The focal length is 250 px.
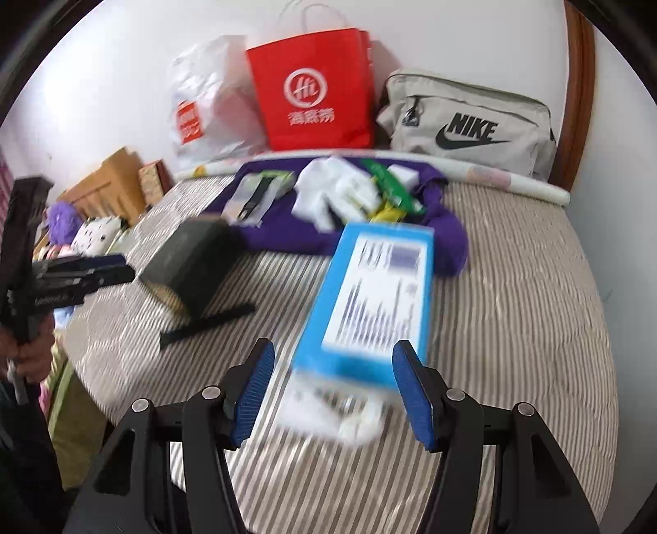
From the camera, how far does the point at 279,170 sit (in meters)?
0.42

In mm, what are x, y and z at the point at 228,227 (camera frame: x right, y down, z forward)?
(-132, -64, 291)

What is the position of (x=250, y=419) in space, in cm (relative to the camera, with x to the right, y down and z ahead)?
(-3.0, 5.0, 7.8)

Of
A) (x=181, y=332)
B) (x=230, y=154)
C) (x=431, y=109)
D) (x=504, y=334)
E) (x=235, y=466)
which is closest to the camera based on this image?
(x=235, y=466)

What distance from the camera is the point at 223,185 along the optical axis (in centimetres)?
48.0

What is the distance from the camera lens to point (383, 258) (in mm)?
211

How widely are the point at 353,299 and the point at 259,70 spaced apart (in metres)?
0.50

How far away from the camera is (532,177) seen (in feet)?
1.17

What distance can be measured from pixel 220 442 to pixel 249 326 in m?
0.20

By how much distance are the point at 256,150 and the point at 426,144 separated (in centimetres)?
36.8

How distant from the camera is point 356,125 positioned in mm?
431

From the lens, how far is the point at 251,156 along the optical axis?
0.49m

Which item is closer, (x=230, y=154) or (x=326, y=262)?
(x=326, y=262)

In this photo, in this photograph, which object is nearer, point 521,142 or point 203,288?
point 203,288

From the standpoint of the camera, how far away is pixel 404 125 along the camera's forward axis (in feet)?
1.27

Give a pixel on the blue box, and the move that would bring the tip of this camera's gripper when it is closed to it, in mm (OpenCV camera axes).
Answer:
(376, 296), offset (31, -24, 59)

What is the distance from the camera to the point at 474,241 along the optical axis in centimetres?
29.4

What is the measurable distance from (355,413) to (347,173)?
0.922 ft
